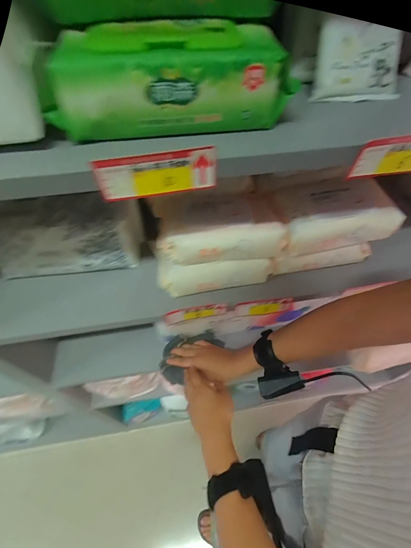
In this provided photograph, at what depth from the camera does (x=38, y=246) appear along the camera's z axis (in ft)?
1.223

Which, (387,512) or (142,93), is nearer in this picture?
(142,93)

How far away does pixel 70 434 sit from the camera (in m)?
1.163

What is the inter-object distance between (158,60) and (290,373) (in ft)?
1.418

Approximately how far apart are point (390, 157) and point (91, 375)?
24.26 inches

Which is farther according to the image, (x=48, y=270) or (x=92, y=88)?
(x=48, y=270)

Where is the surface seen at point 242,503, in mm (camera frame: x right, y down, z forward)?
(41, 254, 300)

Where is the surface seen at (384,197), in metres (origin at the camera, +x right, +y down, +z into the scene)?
(0.249, -0.106, 0.377)

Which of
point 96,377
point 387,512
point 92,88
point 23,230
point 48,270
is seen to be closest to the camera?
point 92,88

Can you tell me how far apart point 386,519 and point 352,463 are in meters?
0.068

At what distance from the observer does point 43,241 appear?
36.9 cm

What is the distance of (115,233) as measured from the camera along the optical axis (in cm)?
37.3

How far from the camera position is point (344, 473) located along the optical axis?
0.284 metres

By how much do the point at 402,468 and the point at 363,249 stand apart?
29.5cm

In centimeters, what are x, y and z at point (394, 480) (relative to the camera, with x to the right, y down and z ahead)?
(15.6, 17.0, 22.3)

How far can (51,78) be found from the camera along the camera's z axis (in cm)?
18.0

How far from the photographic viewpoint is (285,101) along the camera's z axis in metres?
0.216

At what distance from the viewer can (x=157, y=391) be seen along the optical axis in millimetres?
775

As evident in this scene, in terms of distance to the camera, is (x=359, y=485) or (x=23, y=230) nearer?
(x=359, y=485)

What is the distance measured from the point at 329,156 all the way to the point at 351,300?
0.720 ft

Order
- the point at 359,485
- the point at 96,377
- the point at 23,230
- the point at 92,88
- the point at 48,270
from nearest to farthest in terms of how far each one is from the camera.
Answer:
the point at 92,88 < the point at 359,485 < the point at 23,230 < the point at 48,270 < the point at 96,377

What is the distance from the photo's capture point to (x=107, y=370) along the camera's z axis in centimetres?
58.6

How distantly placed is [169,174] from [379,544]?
33.0 centimetres
